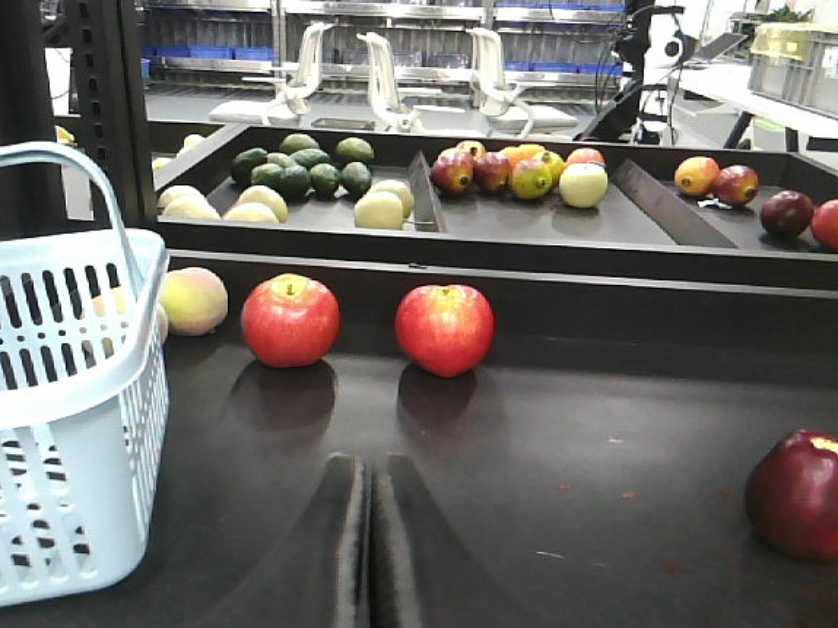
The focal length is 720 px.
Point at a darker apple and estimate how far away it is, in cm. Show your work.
Position in the image: (794, 495)
Opposite edges: (791, 433), (791, 557)
Size in pixels = 557 - 433 = 124 px
Actual size ~ 8.3 cm
Depth = focal length * actual size / size in pixels = 720 * 8.3 / 124 = 48.2 cm
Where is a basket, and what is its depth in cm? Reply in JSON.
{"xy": [28, 424], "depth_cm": 34.9}
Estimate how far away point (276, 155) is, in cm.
136.8
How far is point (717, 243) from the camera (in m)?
1.02
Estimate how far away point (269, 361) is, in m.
0.71
